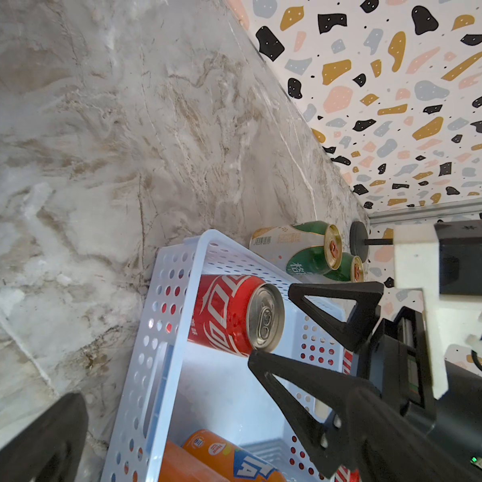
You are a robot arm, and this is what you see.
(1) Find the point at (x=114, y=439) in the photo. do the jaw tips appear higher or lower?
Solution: higher
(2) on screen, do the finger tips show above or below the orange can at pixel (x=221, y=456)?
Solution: above
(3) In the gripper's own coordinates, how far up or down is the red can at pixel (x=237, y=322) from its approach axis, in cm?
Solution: down 5.1cm
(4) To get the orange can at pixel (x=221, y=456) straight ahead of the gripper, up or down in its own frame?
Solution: down
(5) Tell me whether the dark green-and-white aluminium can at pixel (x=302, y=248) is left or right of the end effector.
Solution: right
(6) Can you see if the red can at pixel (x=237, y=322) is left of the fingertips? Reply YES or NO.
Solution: NO
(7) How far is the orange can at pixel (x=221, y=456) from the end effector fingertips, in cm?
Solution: ~21.3cm
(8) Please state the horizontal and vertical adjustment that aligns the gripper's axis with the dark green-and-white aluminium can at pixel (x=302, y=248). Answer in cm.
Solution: right 10.6cm, down 5.8cm
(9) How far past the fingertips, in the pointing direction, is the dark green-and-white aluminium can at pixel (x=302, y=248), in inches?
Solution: ~9.2in
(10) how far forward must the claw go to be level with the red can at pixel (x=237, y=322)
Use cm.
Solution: ~9.9cm
